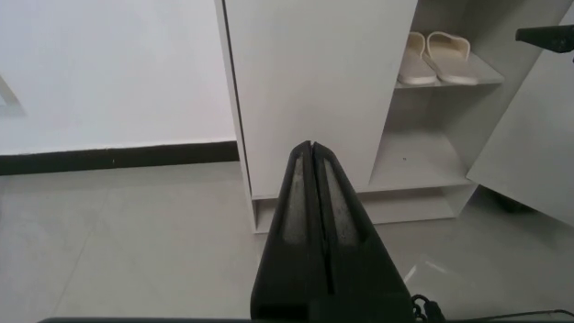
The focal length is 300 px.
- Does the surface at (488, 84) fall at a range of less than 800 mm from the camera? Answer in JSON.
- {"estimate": true}
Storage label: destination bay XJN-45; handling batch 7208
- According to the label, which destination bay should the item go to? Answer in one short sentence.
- The item should go to bay XJN-45.
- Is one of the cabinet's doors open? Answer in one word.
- Yes
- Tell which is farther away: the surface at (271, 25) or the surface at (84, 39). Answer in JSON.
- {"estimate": "surface at (84, 39)"}
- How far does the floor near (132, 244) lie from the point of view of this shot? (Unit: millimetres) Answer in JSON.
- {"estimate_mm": 662}
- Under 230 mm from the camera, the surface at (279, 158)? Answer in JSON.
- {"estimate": false}
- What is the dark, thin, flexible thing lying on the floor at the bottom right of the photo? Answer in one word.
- Cable
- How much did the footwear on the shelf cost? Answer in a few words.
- Can't tell from the photo.
